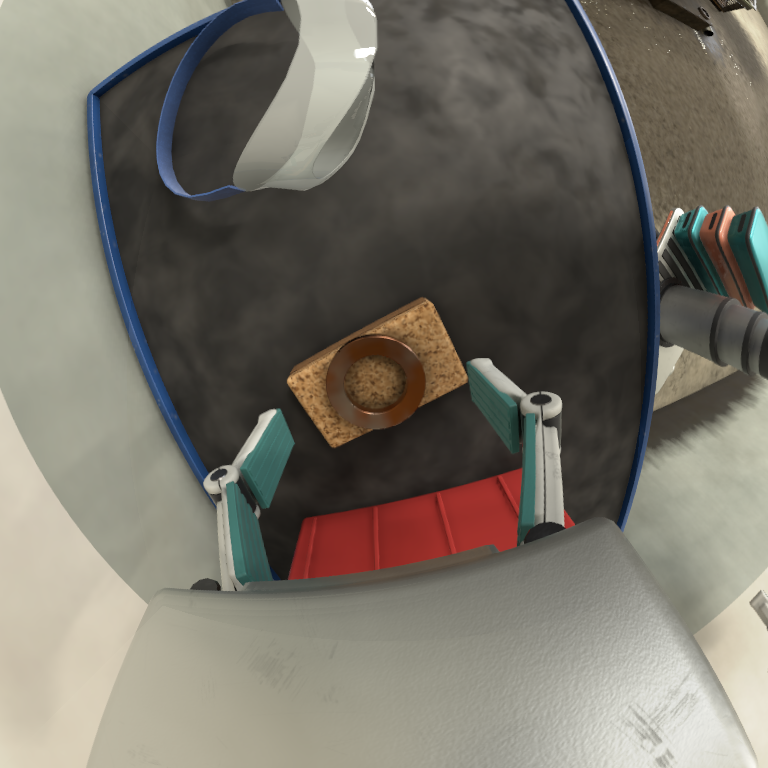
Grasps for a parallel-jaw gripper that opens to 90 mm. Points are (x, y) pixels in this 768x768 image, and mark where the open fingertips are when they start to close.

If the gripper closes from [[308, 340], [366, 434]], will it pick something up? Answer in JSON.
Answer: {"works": true}

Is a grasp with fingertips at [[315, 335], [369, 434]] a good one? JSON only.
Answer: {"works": true}

